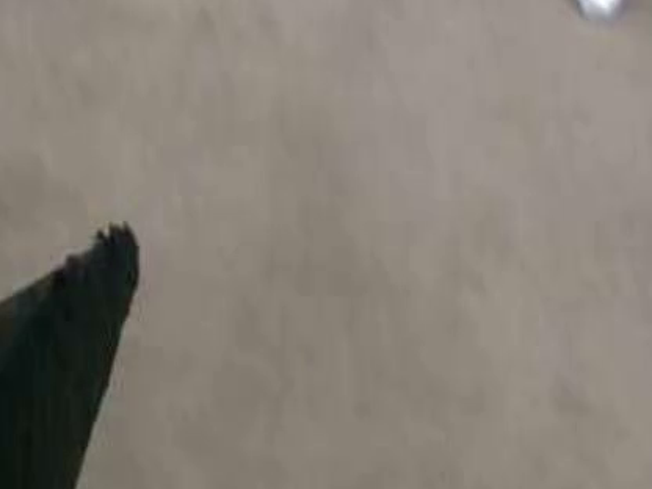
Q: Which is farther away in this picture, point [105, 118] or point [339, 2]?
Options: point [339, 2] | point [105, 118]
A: point [339, 2]
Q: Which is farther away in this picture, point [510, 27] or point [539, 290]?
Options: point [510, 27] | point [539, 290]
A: point [510, 27]
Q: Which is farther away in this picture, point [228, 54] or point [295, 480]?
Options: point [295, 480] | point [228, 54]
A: point [228, 54]
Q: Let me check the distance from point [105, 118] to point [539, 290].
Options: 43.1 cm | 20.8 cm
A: 43.1 cm
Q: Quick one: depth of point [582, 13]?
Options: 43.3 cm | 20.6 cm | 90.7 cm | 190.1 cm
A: 90.7 cm
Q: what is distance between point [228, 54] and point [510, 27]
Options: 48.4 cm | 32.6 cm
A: 32.6 cm
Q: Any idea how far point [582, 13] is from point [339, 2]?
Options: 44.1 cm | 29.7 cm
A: 29.7 cm
